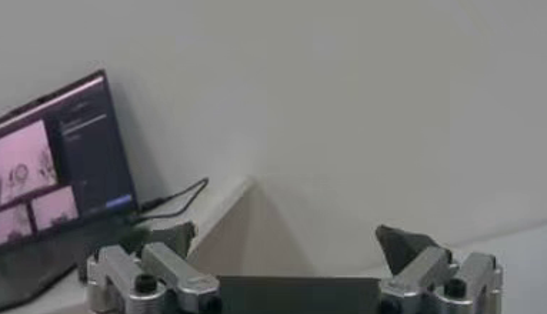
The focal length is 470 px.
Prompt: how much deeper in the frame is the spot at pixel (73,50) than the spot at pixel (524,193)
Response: 14.6 cm

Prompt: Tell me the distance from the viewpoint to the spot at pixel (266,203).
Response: 79.1 cm

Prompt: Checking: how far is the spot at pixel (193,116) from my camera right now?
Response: 78.7 cm

